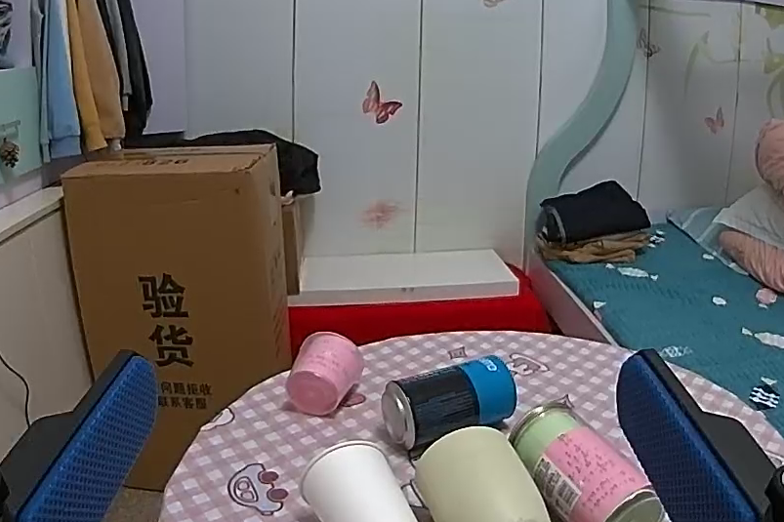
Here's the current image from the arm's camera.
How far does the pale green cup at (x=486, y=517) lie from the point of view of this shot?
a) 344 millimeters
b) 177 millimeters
a
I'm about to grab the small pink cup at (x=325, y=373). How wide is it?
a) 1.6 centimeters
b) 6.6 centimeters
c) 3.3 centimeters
b
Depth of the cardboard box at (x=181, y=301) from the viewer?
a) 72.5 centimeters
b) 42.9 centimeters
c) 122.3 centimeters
c
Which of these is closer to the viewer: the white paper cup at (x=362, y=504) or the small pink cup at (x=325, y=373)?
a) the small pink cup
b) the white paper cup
b
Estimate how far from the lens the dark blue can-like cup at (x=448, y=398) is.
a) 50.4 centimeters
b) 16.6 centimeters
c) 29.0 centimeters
a
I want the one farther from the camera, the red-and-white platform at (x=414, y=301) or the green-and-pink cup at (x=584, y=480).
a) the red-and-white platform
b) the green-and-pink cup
a
